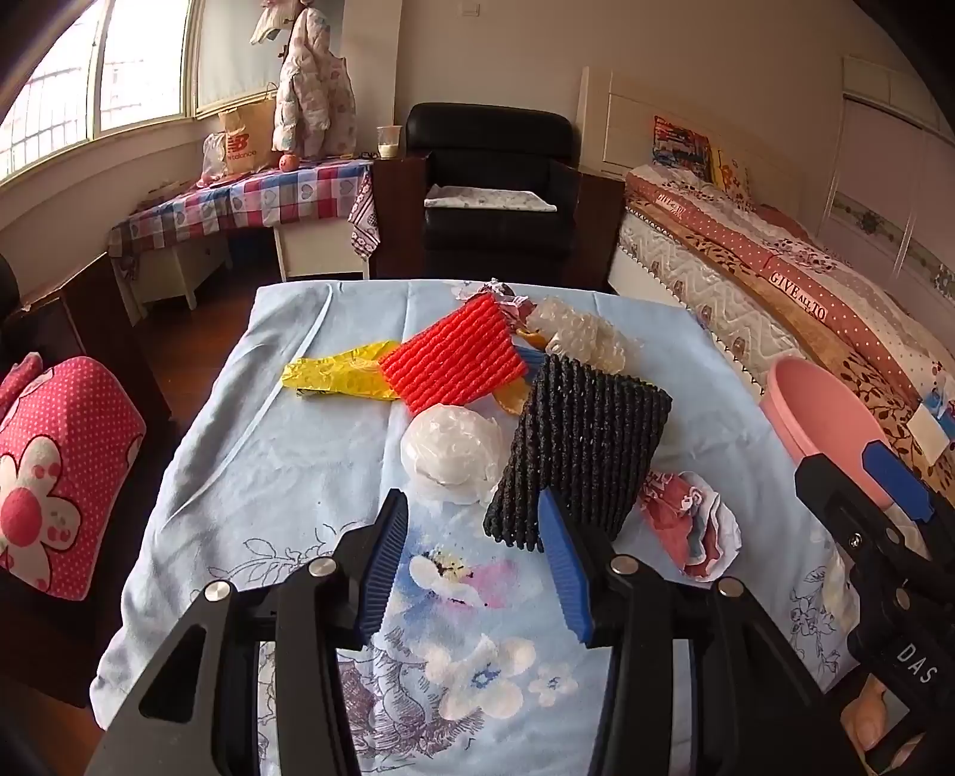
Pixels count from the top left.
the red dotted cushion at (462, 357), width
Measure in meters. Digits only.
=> 0.058
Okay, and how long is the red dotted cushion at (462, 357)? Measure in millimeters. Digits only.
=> 87
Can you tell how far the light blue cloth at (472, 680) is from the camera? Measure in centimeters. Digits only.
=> 13.8
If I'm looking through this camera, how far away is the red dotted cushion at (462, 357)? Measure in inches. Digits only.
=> 9.7
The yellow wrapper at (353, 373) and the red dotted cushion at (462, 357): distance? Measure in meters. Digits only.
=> 0.083
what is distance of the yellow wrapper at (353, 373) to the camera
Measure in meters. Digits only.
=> 0.260
